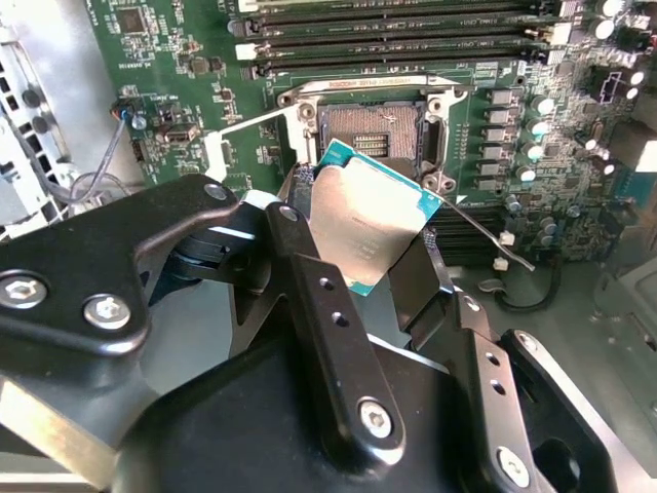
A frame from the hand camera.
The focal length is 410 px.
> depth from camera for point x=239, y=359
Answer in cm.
Approx. 6.9cm.
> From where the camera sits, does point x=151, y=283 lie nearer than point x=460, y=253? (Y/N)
Y.
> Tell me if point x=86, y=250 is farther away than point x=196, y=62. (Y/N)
N.
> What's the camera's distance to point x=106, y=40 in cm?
Approx. 21.1cm.
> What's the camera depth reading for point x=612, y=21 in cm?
Approx. 19.0cm.
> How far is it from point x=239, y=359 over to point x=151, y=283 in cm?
Approx. 3.3cm.
